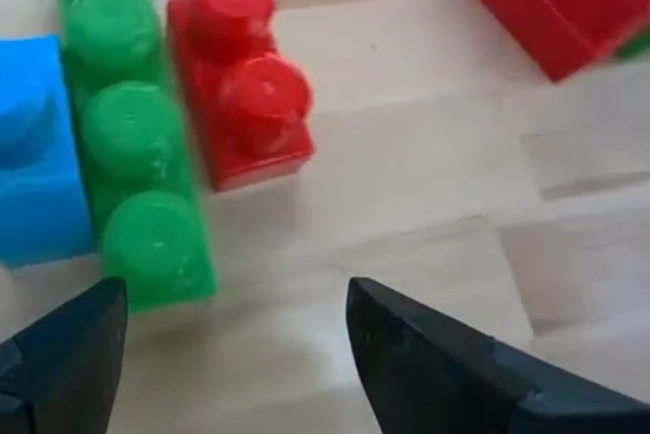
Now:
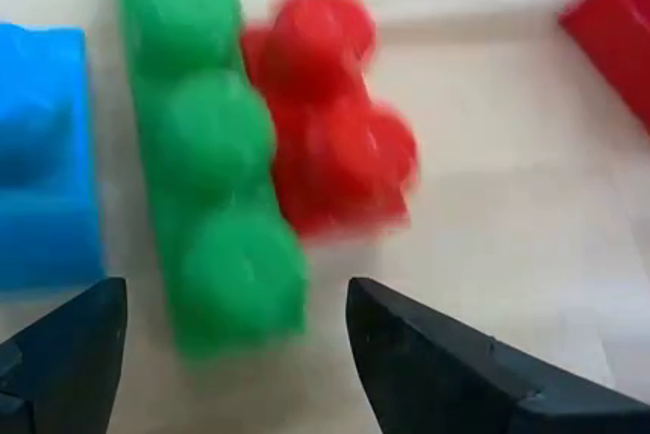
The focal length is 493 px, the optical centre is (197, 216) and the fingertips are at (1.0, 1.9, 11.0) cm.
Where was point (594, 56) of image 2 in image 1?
[485, 0]
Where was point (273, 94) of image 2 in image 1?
[194, 57]
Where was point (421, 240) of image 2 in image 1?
[334, 169]
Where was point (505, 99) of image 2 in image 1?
[409, 43]
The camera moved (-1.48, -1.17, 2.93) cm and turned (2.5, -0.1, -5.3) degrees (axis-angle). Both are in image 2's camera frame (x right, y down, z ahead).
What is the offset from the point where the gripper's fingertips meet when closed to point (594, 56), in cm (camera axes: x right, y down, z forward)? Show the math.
In image 1: (485, 0)
Lens distortion: small
Without the rotation = (485, 0) rotated by (-2.5, 0.1, 5.3) degrees = (499, 52)
Disparity in x = 499 - 594 = -95 px
Pixels from centre = 499 - 197 = 302 px
Depth = (focal length * move right - pixels from centre * move ahead) / disparity = (493 * (-1.48) - 302 * 2.93) / (-95) = (-729.64 - 884.86) / (-95) = -1614.5 / (-95) = 17.0 cm
Right of the camera: about 13.9 cm
Down from the camera: about -5.6 cm
Offset = (right, down, depth) - fingertips = (13.9, -5.6, 17.0) - (1.0, 1.9, 11.0) = (12.9, -7.5, 6.0) cm
Would closing now pinch that exact spot? no
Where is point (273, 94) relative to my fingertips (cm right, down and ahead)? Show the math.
In image 1: (194, 57)
Lens distortion: small
Without the rotation = (194, 57) rotated by (-2.5, 0.1, 5.3) degrees = (208, 81)
Disparity in x = 208 - 273 = -65 px
Pixels from centre = 208 - 197 = 11 px
Depth = (focal length * move right - pixels from centre * move ahead) / disparity = (493 * (-1.48) - 11 * 2.93) / (-65) = (-729.64 - 32.23) / (-65) = -761.87 / (-65) = 11.7 cm
Right of the camera = (x - centre x) * depth / focal length = (273 - 197) * 11.7 / 493 = 1.8 cm
Down from the camera = (y - centre y) * depth / focal length = (94 - 216) * 11.7 / 493 = -2.9 cm
Offset = (right, down, depth) - fingertips = (1.8, -2.9, 11.7) - (1.0, 1.9, 11.0) = (0.8, -4.8, 0.7) cm
Would closing now pinch that exact spot? no
